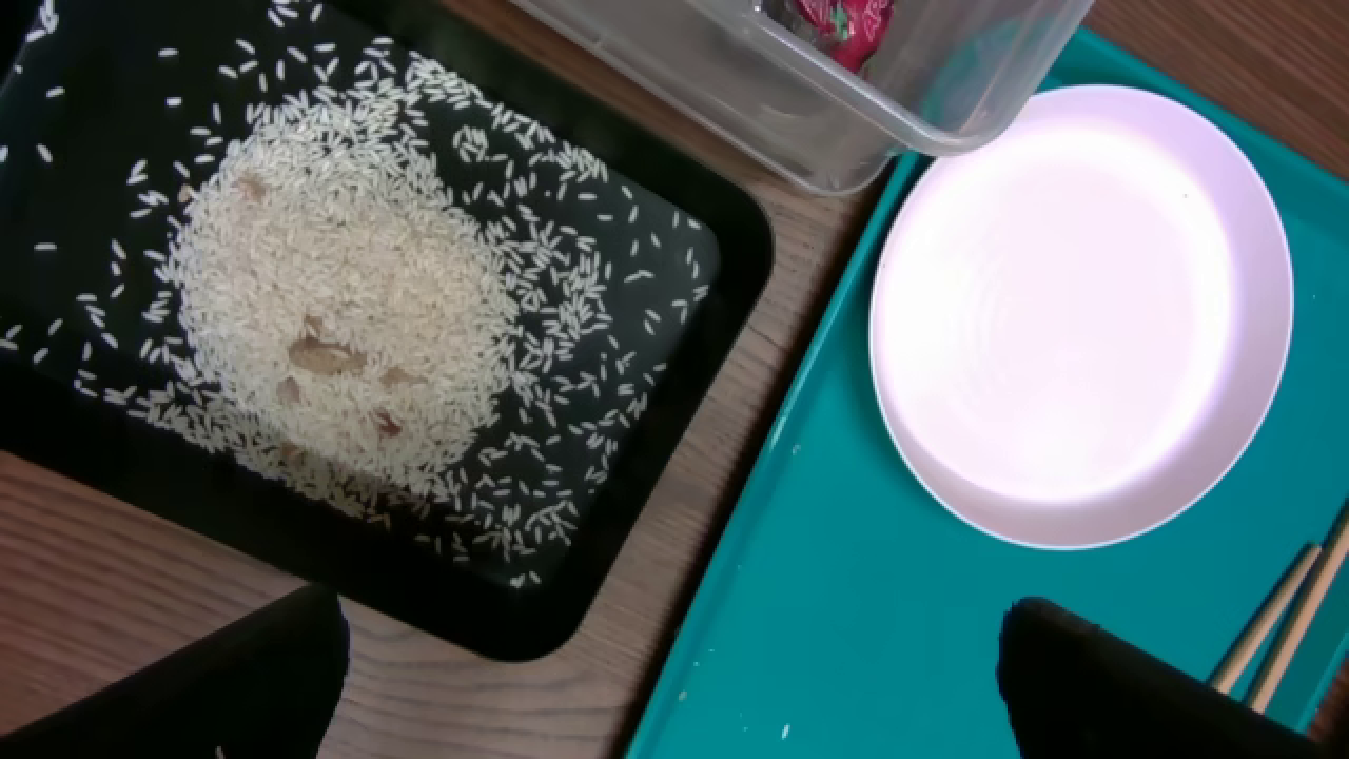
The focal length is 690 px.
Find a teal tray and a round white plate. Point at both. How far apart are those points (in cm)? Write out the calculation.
Teal tray: pixel (835, 652), depth ~ 30.1 cm
Round white plate: pixel (1084, 294), depth ~ 29.2 cm
Gap in the image plane ~ 18.9 cm
Depth gap = 30.1 - 29.2 = 0.9 cm
Distance = sqrt(gap in the image plane**2 + depth gap**2) = sqrt(18.9**2 + 0.9**2) = 18.9 cm
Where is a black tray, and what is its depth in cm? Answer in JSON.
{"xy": [64, 431], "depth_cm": 24.0}
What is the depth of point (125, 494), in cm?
23.0
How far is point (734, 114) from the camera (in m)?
0.264
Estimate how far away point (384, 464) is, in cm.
26.4
